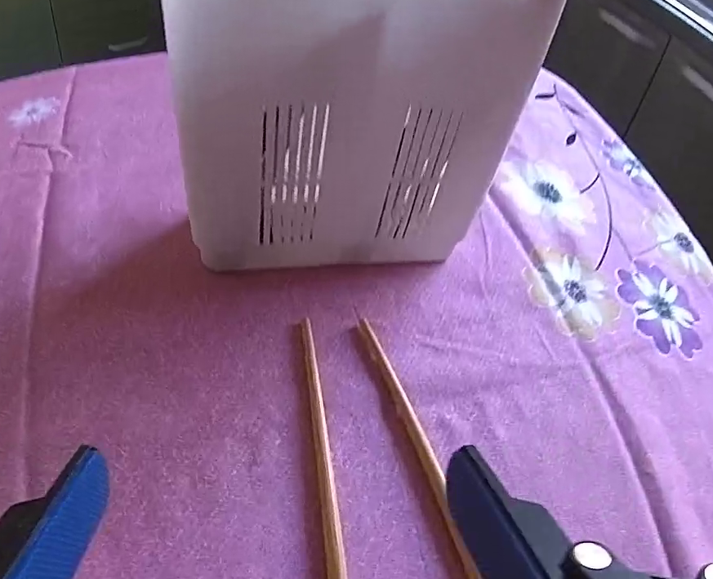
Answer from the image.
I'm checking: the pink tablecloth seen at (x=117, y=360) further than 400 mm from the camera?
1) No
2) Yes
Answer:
1) No
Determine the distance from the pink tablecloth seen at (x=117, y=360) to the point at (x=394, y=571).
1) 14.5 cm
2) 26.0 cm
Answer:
1) 14.5 cm
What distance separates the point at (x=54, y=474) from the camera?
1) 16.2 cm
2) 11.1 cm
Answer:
1) 16.2 cm
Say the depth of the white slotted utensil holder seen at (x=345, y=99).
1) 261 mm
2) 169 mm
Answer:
2) 169 mm
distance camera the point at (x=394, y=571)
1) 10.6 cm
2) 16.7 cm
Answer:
2) 16.7 cm
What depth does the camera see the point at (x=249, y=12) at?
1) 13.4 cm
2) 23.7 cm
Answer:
1) 13.4 cm
